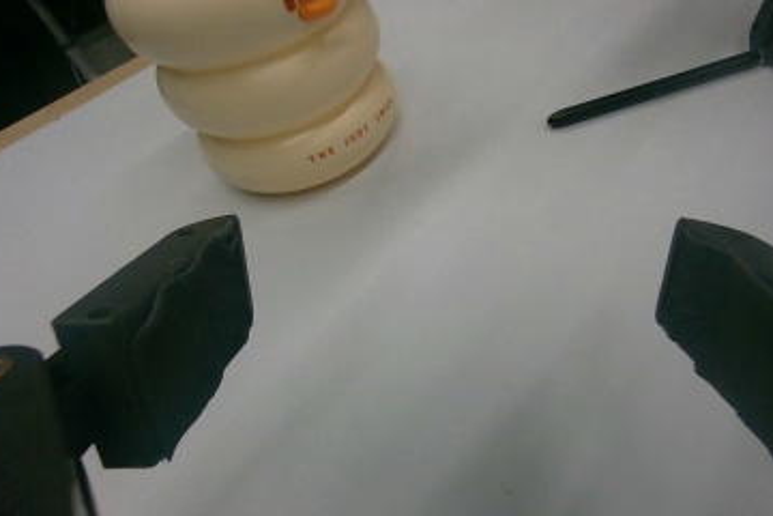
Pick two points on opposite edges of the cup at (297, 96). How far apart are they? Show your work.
Physical size ≈ 10.2 cm
Edge pixels: (162, 96), (396, 96)
Size in pixels = 396 − 162 = 234 px
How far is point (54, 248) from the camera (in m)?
0.237
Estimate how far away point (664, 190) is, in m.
0.180
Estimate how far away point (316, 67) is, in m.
0.183
